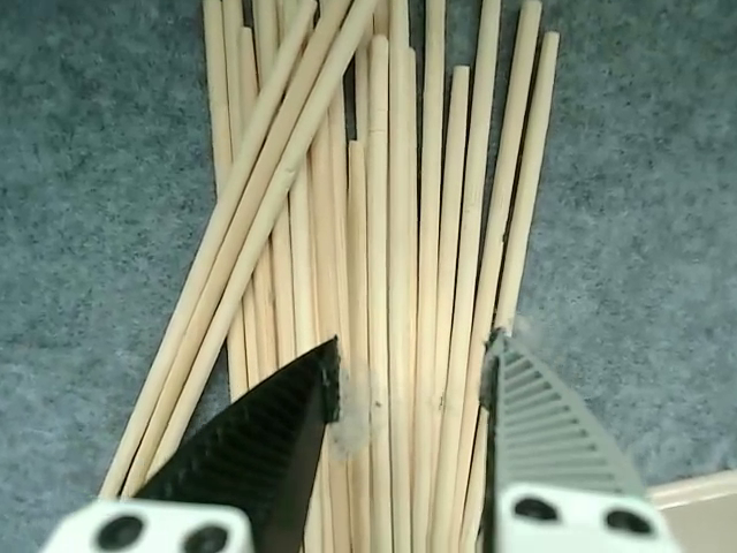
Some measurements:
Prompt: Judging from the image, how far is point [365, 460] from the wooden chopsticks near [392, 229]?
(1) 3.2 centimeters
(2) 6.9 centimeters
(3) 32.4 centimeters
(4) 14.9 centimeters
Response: (2)

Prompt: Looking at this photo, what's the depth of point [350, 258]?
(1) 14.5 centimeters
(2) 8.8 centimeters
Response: (1)

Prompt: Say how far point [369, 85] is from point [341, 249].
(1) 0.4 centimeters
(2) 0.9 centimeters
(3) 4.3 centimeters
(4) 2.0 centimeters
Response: (3)

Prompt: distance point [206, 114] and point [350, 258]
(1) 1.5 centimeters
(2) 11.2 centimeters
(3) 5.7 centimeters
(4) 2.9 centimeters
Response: (3)

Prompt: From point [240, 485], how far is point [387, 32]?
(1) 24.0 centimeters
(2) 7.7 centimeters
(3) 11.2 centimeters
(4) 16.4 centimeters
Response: (3)

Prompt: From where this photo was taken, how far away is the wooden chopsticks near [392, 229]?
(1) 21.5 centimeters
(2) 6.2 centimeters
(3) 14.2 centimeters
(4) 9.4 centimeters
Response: (3)

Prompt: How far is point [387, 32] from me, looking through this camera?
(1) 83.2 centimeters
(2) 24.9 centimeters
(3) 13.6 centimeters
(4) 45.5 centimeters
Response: (3)

